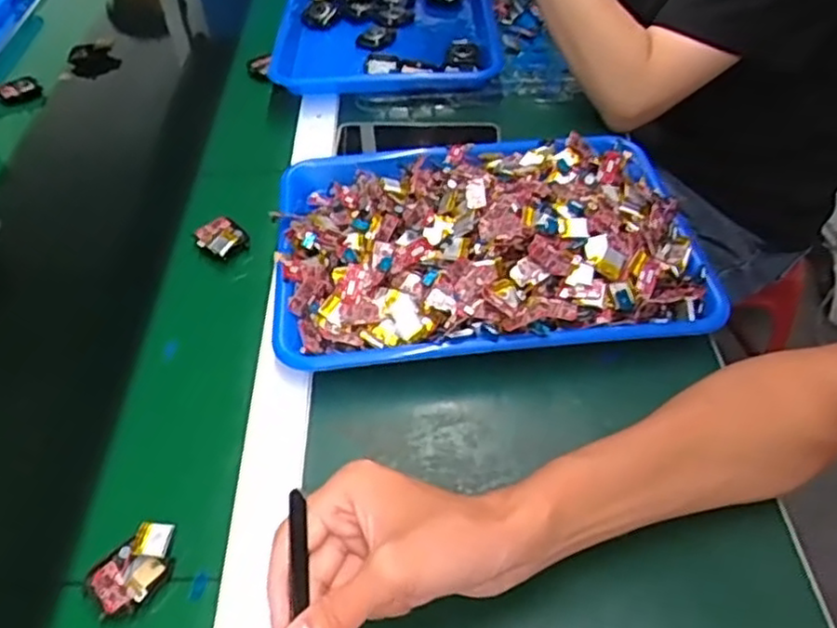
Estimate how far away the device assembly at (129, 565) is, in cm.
41.7
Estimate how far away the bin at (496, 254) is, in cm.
56.4
